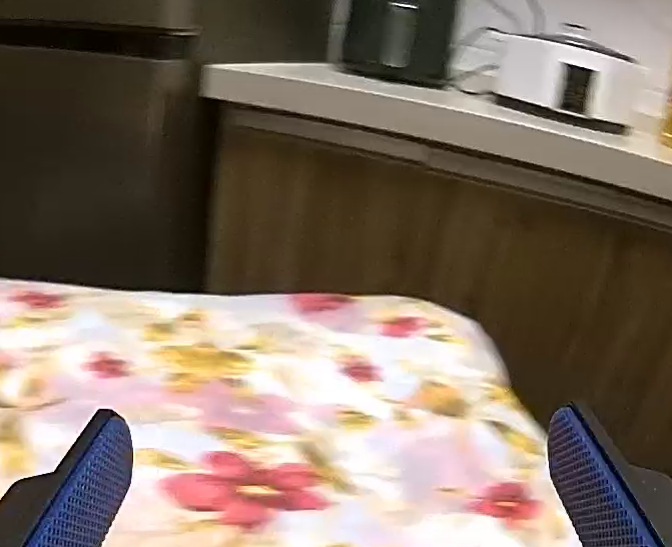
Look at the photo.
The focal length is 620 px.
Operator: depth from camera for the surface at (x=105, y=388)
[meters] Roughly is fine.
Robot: around 0.35 m
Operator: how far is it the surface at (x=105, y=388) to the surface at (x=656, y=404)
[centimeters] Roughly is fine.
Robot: around 80 cm
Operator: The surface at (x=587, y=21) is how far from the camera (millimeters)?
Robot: around 1151 mm
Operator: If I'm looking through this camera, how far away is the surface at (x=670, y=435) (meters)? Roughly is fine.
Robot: around 0.83 m
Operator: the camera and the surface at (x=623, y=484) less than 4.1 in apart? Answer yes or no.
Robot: yes
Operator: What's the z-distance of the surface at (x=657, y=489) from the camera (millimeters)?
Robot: around 80 mm
